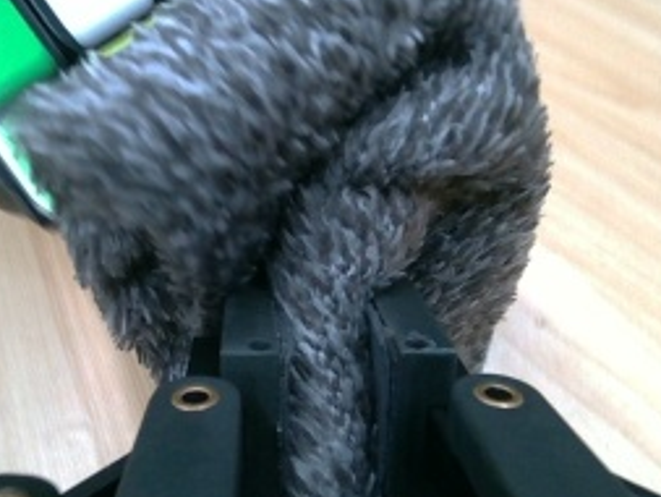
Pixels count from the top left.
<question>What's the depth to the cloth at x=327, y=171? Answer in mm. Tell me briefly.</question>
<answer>88 mm, roughly.</answer>
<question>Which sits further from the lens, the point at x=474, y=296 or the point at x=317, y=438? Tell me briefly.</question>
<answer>The point at x=474, y=296 is deeper.</answer>
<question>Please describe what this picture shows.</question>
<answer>A black two-jaw gripper is positioned around a fluffy grey item resting on a light wooden surface, with a partly visible green and white object at the upper left.</answer>
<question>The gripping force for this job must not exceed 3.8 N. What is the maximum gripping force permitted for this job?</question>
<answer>3.8 N</answer>
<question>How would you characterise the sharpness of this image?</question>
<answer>The image is somewhat soft and blurry, with limited fine detail.</answer>
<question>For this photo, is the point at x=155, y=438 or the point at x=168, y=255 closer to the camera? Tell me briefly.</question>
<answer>It's the point at x=155, y=438.</answer>
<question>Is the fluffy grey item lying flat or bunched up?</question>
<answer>Bunched up</answer>
